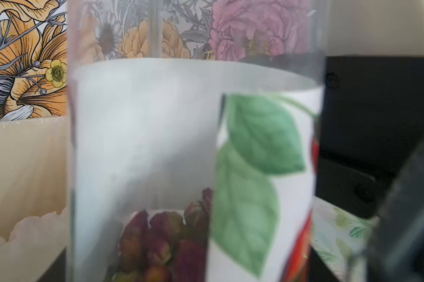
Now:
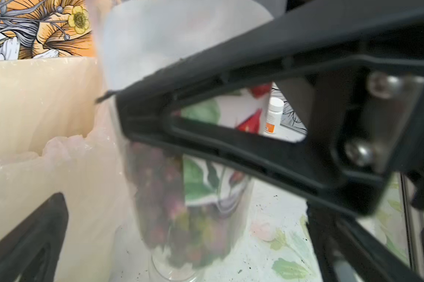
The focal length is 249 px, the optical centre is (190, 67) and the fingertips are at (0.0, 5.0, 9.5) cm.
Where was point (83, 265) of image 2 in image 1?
out of view
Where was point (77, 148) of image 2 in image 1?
[49, 230]
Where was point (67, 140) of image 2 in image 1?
[39, 221]
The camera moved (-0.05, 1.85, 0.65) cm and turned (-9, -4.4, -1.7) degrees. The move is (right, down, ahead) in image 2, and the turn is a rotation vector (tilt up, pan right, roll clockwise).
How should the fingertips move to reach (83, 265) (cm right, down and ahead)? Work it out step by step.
Match in image 1: out of view, so can't triangulate
Depth ≈ 27.5 cm
Right of the camera ≈ -11.8 cm
Down from the camera ≈ 20.6 cm
Offset = (right, down, depth) - fingertips = (-11.8, 20.6, 27.5) - (0.0, 5.0, 9.5) = (-11.8, 15.6, 18.0) cm
Between the fingers? no
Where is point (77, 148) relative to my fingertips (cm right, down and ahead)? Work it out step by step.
Match in image 1: (49, 230)
Lens distortion: small, but non-square pixels can throw off triangulation
Depth ≈ 21.0 cm
Right of the camera ≈ -9.6 cm
Down from the camera ≈ 6.5 cm
Offset = (right, down, depth) - fingertips = (-9.6, 6.5, 21.0) - (0.0, 5.0, 9.5) = (-9.6, 1.5, 11.5) cm
Between the fingers? no
